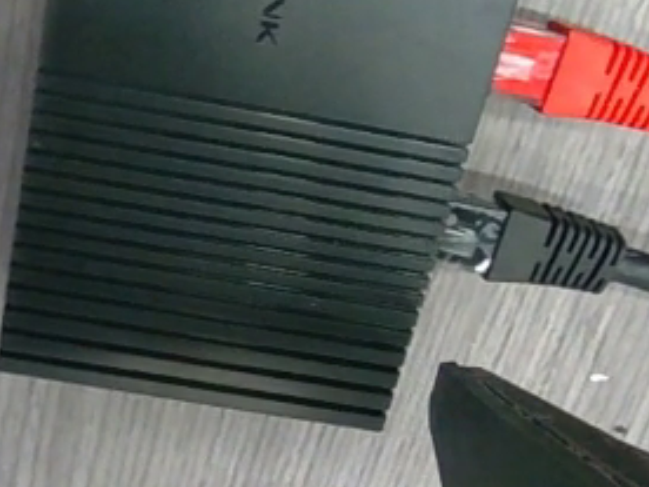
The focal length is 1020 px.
Check whether the distance from the camera to the spot at pixel (142,205) exceeds 35 cm. Yes or no?
=> No.
Camera-to-spot at pixel (208,285) range (cm)?
=> 15.7 cm.
How far into the scene is the spot at pixel (208,464), counting from the camera (cm)?
=> 20.4 cm.
camera to the spot at pixel (377,149) distance pls
Use cm.
=> 15.3 cm.
From the viewpoint of this shot, is the spot at pixel (476,201) under 30 cm away? Yes or no?
=> Yes.
Give the 3D distance separating the spot at pixel (142,205) and the spot at pixel (146,434). Use cm.
=> 6.5 cm.
